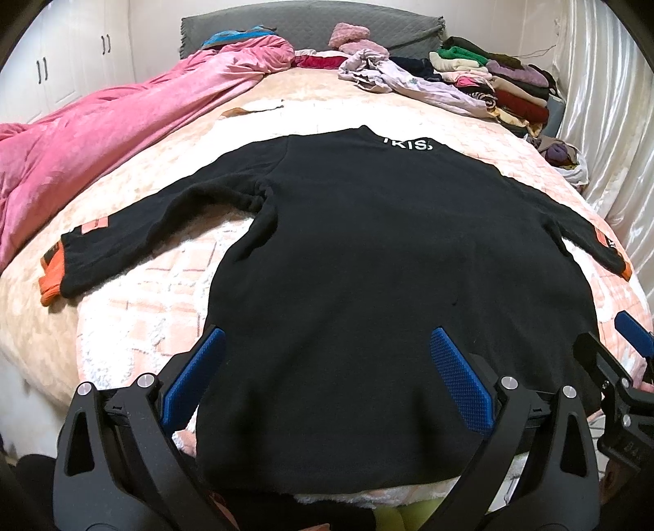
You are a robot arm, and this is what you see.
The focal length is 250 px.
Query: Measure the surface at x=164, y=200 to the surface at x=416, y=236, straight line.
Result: 29.1cm
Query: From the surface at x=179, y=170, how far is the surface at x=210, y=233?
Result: 17.8cm
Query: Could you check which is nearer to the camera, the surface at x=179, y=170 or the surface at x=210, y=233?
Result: the surface at x=210, y=233
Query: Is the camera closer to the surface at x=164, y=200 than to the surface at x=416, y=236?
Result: no
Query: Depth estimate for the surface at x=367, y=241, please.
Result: 21.3cm
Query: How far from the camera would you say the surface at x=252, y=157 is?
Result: 29.7cm
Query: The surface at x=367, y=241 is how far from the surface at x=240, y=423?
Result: 17.0cm
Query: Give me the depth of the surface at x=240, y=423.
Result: 12.2cm
